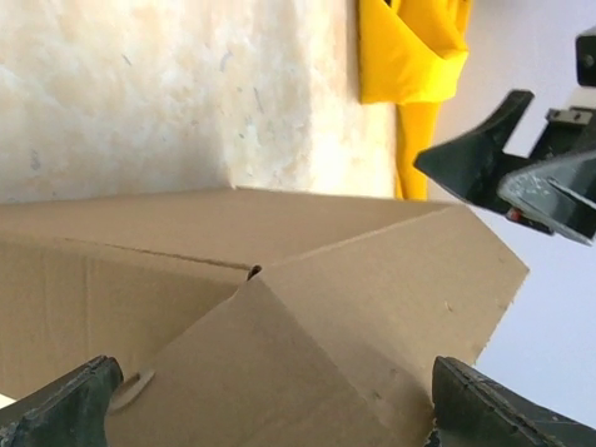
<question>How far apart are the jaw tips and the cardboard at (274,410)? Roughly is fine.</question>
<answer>roughly 0.02 m</answer>
